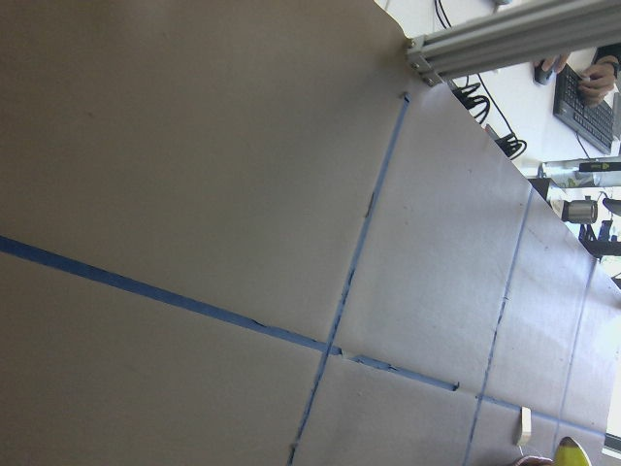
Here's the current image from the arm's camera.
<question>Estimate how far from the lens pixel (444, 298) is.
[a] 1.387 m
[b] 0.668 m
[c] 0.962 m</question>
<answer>[b]</answer>
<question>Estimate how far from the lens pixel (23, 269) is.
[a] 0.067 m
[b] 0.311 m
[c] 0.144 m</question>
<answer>[b]</answer>
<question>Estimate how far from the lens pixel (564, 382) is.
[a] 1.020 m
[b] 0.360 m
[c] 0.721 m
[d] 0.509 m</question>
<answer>[a]</answer>
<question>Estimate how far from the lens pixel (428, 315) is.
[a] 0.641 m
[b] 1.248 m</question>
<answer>[a]</answer>
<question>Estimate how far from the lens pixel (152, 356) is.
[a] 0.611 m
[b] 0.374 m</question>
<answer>[b]</answer>
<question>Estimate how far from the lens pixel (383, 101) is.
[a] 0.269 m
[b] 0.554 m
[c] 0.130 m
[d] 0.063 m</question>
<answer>[b]</answer>
